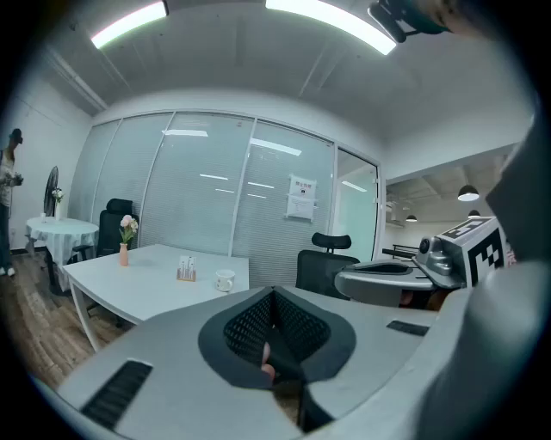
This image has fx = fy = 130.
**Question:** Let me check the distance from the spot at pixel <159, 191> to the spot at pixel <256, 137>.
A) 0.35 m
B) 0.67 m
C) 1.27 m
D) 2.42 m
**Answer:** C) 1.27 m

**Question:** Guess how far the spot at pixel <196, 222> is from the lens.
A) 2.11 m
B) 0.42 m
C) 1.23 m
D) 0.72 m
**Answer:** C) 1.23 m

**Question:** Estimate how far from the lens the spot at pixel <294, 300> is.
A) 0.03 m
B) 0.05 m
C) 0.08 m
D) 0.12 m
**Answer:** C) 0.08 m

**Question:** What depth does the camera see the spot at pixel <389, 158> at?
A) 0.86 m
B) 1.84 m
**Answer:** B) 1.84 m

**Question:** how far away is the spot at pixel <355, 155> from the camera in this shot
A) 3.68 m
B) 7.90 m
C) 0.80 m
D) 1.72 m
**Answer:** D) 1.72 m

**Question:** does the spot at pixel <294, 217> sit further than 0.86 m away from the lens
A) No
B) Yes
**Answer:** B) Yes

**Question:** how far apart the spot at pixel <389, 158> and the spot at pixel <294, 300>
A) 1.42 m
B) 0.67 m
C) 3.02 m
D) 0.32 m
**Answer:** C) 3.02 m

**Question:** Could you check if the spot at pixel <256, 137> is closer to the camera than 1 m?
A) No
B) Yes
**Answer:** A) No

